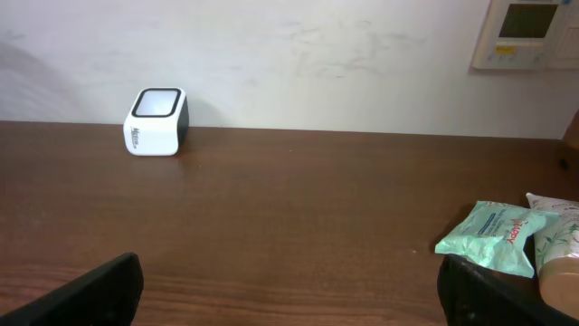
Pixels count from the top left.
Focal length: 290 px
Input: fingertips to the mint-green pouch located at (x=487, y=239), forward component along the gripper's axis only?
A) 7 cm
B) 11 cm
C) 17 cm
D) 26 cm
Output: C) 17 cm
Input: how much do we shift the wrist sideways to center the fingers on the mint-green pouch located at (x=487, y=239)
A) left by 21 cm
B) right by 21 cm
Output: B) right by 21 cm
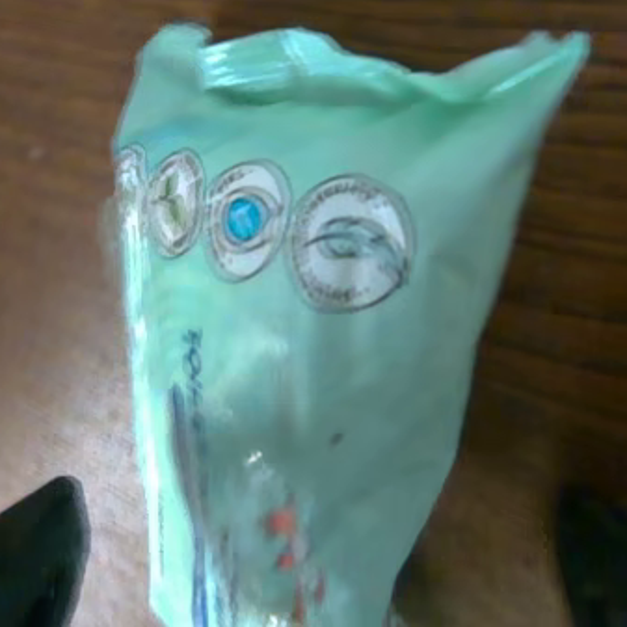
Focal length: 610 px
Input: fingertips to the mint-green pouch located at (x=324, y=170), forward component along the gripper's axis only? Roughly is fine.
Output: 1 cm
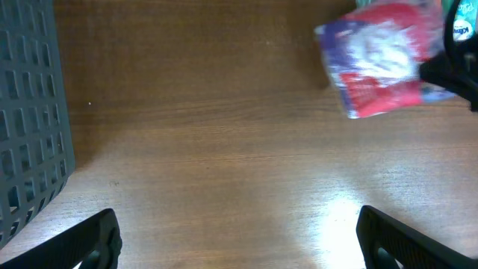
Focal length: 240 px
Input: fingertips to the dark slotted basket located at (x=37, y=158), forward component along the gripper's axis only?
A) 27 cm
B) 16 cm
Output: B) 16 cm
